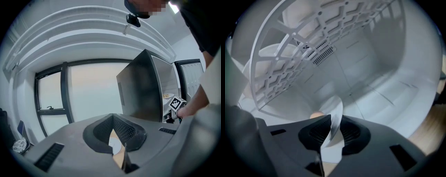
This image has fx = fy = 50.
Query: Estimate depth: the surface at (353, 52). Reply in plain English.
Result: Depth: 0.152 meters.
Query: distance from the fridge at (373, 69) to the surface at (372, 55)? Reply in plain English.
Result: roughly 0.053 meters
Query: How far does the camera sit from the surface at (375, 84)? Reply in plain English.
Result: About 0.132 meters from the camera.
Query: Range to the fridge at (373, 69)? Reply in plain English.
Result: Maybe 0.169 meters.
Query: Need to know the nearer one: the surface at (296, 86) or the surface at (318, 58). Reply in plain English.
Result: The surface at (318, 58) is closer to the camera.
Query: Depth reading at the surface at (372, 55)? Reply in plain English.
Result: The surface at (372, 55) sits about 0.149 meters away.
